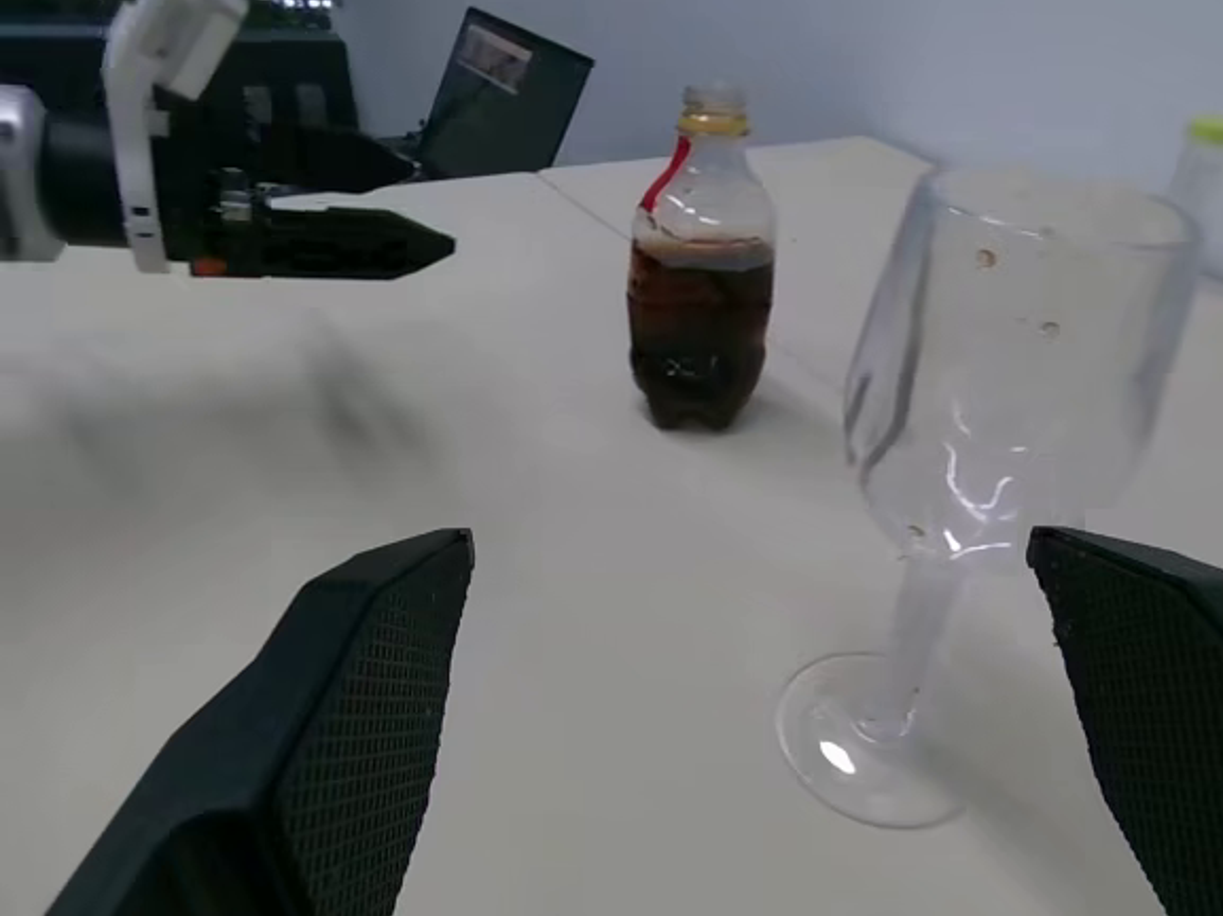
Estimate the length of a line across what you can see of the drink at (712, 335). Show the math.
Actual size ~ 6.1 cm
Opposite edges: (632, 335), (764, 335)
Size in pixels = 764 - 632 = 132 px
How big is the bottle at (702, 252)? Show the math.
Actual size ~ 15.0 cm
Opposite edges: (692, 422), (713, 86)
Size in pixels = sqrt((713 - 692)**2 + (422 - 86)**2) = 337 px
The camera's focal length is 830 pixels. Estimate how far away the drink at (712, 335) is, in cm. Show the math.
Depth = focal length * actual size / size in pixels = 830 * 6.1 / 132 = 38.4 cm
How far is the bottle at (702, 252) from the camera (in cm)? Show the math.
Depth = focal length * actual size / size in pixels = 830 * 15.0 / 337 = 36.9 cm
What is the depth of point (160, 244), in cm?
30.8
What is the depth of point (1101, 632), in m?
0.088
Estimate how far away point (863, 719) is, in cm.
27.8
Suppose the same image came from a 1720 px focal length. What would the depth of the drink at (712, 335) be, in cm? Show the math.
Depth = focal length * actual size / size in pixels = 1720 * 6.1 / 132 = 79.5 cm
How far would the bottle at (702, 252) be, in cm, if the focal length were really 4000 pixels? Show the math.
Depth = focal length * actual size / size in pixels = 4000 * 15.0 / 337 = 178.0 cm
